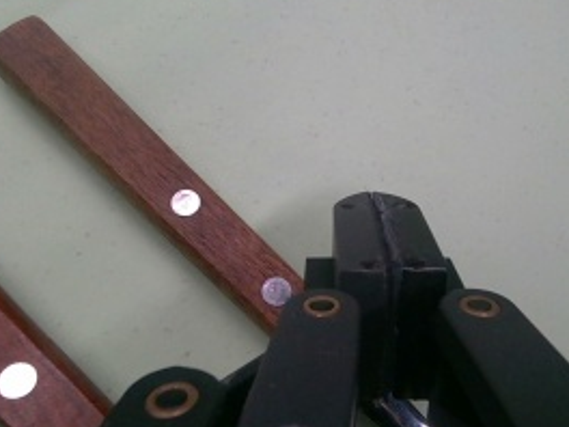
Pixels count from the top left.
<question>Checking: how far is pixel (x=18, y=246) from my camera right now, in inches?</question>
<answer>4.2 inches.</answer>
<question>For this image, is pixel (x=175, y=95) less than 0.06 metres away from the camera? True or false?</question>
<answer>False.</answer>
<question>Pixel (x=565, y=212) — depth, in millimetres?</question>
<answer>125 millimetres.</answer>
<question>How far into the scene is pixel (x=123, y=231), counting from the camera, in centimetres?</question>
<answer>11.0 centimetres.</answer>
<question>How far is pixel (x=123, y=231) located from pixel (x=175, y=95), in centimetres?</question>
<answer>3.8 centimetres.</answer>
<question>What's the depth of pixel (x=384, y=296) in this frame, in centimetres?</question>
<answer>7.4 centimetres.</answer>
